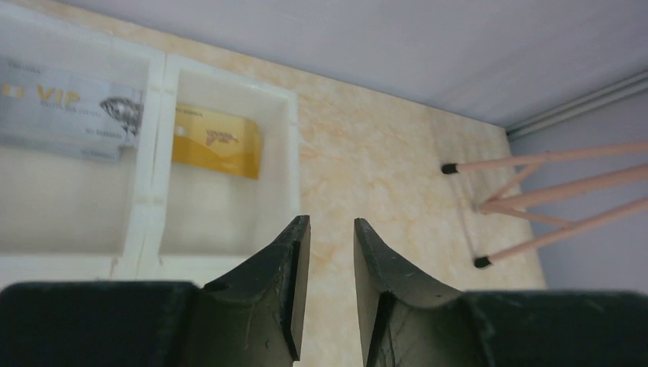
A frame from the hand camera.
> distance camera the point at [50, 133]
Close to 10.0 in.
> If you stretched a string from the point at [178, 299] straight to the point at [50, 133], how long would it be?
11.9 in or so.
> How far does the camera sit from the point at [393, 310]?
2.1 in, roughly.
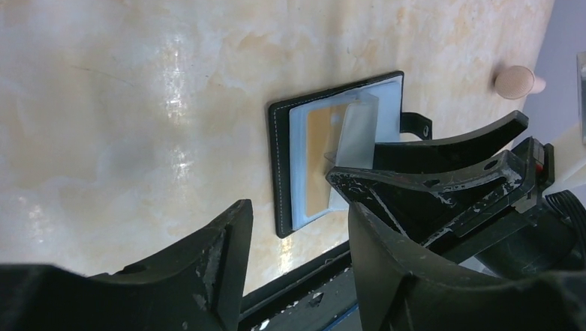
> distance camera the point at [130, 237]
Close to 6.7 in.
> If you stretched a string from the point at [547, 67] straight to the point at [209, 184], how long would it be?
29.2 in or so.
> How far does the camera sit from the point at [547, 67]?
25.0 in, roughly.
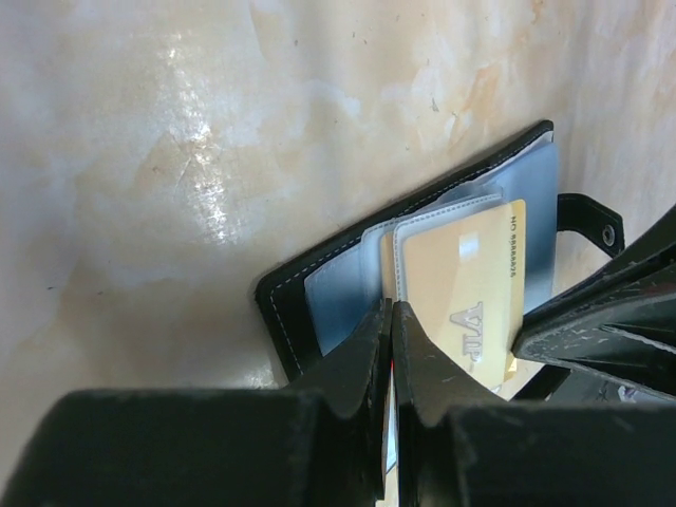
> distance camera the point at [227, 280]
Close to 4.6 in.
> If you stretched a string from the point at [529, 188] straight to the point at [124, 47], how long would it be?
6.0 in or so.
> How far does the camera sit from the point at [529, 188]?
7.2 in, roughly.
